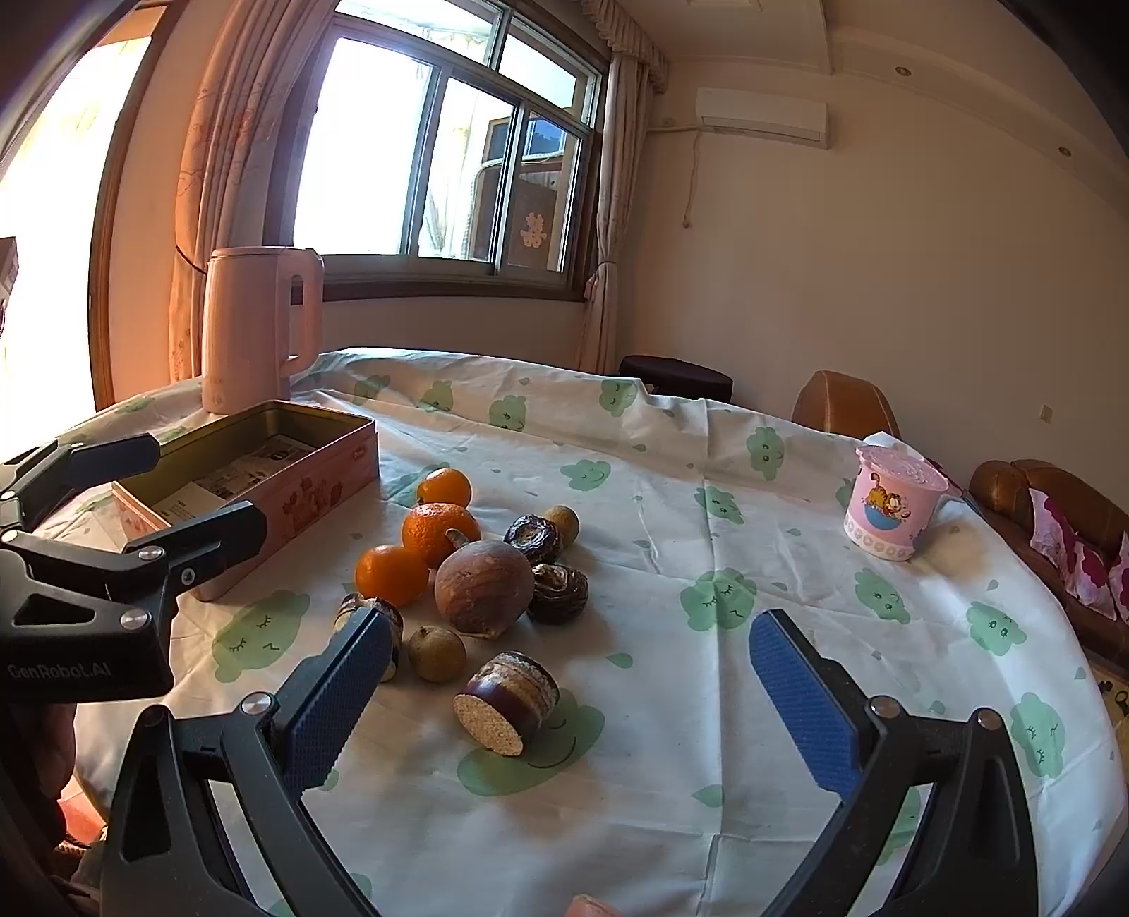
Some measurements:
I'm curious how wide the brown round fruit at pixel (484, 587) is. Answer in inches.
1.9in
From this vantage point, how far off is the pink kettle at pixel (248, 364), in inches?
16.5in
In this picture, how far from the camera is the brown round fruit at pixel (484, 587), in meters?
0.185m
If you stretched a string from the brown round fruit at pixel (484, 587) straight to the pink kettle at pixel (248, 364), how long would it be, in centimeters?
47.7cm
